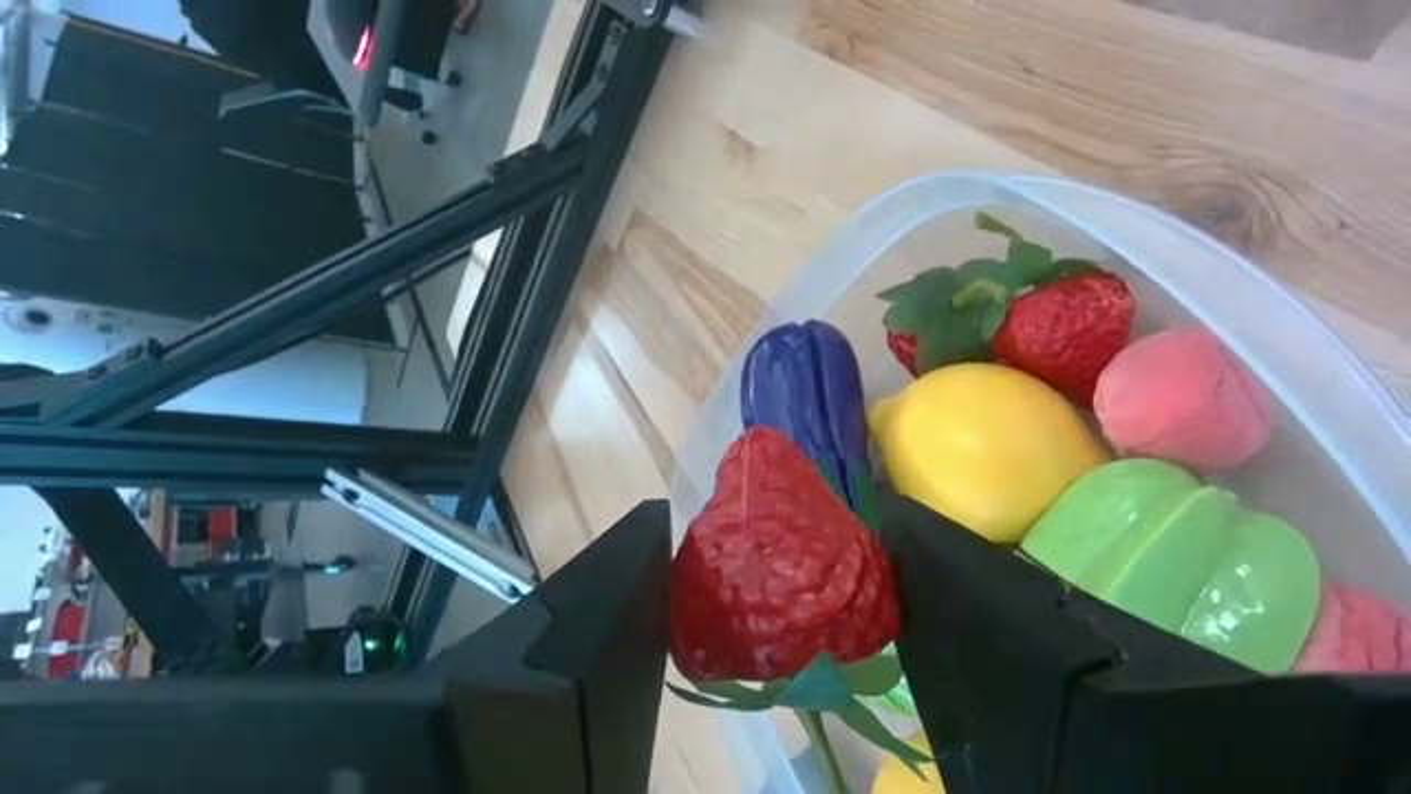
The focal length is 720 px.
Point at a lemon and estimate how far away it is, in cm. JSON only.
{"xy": [986, 448], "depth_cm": 16.1}
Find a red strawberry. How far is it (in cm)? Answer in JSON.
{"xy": [770, 561], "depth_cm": 9.4}
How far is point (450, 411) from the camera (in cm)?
50.3
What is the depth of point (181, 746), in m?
0.036
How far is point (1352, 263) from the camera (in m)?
0.147
